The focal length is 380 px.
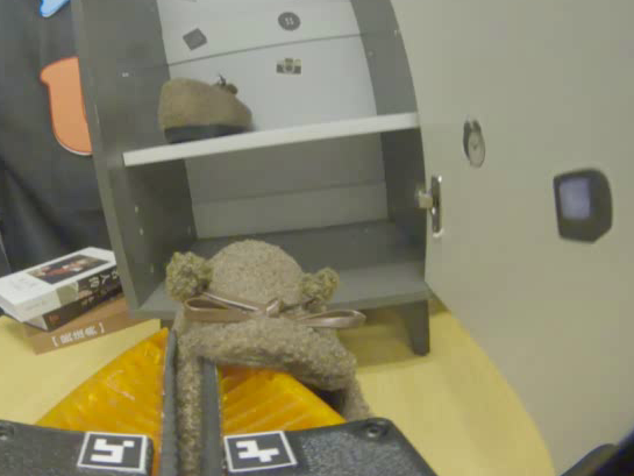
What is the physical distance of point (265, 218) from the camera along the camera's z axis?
25.69 inches

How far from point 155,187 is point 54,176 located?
515mm

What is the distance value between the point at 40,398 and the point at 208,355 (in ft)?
1.48

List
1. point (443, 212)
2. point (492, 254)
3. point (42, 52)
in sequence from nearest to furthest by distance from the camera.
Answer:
point (492, 254)
point (443, 212)
point (42, 52)

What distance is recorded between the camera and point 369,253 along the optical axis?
0.52 m

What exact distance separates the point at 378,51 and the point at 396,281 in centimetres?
36.1

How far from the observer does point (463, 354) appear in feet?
1.47

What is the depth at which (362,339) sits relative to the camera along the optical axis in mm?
522

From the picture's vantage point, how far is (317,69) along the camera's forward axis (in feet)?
1.92

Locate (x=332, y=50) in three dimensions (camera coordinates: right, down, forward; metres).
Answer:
(0.050, -0.359, 0.575)

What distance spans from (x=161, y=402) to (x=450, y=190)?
0.31 m

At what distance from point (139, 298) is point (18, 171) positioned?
703mm

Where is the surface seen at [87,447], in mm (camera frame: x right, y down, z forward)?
(-41, 55, 57)

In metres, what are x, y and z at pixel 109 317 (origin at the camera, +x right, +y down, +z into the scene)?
(-0.333, 0.166, 0.551)

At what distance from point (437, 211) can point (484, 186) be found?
9.6 centimetres

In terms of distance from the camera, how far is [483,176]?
269mm

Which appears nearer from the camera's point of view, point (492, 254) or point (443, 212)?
point (492, 254)

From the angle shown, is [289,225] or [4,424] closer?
[4,424]

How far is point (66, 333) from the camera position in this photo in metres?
0.50

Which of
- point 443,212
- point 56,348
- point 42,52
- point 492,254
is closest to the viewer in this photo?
point 492,254

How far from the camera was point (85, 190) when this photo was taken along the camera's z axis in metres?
0.77

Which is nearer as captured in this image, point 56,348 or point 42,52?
point 56,348

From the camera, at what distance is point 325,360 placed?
125 millimetres
